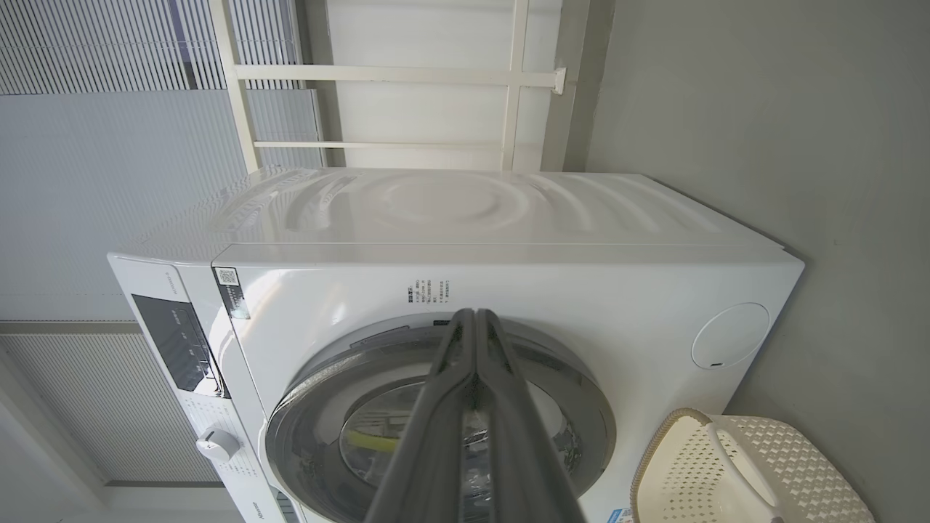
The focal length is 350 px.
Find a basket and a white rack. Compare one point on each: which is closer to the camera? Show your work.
Basket: pixel (782, 484), depth ≈ 32.4 cm
White rack: pixel (514, 78), depth ≈ 100.3 cm
Depths: 32.4 < 100.3
Answer: basket
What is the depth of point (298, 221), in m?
0.45
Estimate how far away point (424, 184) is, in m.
0.58
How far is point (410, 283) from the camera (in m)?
0.37
